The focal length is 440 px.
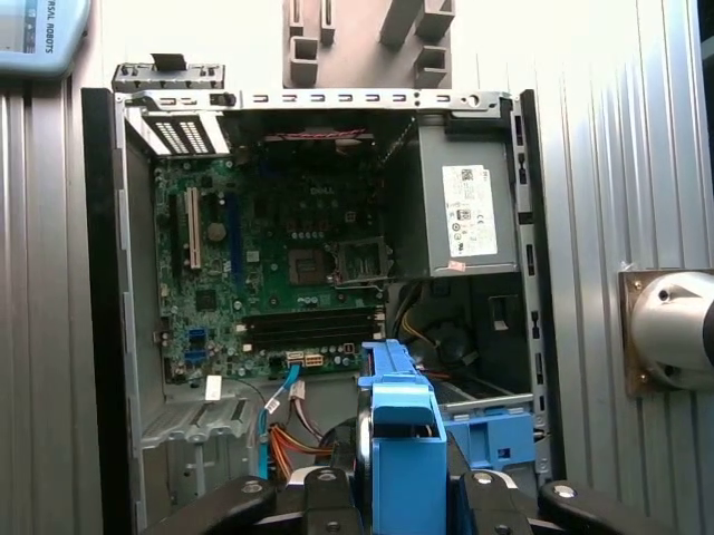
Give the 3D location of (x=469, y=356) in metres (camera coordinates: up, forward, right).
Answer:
(-0.097, 0.514, 0.131)

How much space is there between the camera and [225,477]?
13.52 inches

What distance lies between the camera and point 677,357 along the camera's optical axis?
1.694ft

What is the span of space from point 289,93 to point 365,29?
0.252 m

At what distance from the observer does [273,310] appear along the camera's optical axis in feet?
1.586

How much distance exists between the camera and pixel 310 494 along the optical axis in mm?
103

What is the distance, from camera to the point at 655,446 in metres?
0.574

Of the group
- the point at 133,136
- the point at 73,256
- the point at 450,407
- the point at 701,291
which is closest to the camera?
the point at 450,407

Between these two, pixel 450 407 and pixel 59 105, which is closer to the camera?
pixel 450 407

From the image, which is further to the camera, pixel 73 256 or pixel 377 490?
pixel 73 256

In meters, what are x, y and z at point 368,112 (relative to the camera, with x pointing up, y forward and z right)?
(0.130, 0.356, 0.009)

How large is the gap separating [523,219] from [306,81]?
11.82 inches

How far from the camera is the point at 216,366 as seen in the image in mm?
472

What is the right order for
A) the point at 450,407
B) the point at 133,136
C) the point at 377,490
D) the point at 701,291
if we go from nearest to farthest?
the point at 377,490 → the point at 450,407 → the point at 133,136 → the point at 701,291

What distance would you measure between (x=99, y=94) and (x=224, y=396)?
30.2 cm

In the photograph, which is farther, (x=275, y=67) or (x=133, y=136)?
(x=275, y=67)

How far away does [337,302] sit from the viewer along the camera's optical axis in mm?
495

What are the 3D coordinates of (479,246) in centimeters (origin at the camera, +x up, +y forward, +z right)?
(2.2, 37.6, 10.4)

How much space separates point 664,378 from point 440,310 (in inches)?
11.84

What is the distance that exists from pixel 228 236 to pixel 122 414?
220 millimetres

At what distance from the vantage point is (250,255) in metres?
0.482

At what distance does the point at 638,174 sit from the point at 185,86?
0.570 metres

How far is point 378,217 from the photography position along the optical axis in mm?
506
